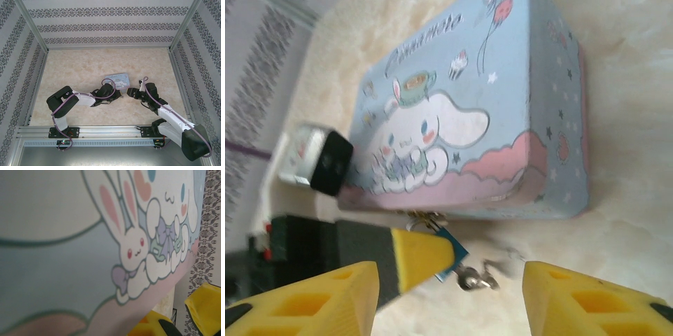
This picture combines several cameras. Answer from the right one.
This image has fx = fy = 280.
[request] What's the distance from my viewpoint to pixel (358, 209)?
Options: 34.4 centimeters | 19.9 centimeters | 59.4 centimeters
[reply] 19.9 centimeters
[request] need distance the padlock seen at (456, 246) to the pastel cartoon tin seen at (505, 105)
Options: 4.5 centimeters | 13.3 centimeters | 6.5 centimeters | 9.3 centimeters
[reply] 9.3 centimeters
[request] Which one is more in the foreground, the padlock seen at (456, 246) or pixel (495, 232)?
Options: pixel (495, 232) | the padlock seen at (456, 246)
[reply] the padlock seen at (456, 246)
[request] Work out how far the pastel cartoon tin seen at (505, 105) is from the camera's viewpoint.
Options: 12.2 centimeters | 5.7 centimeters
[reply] 12.2 centimeters
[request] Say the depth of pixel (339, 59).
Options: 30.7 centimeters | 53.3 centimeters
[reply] 53.3 centimeters
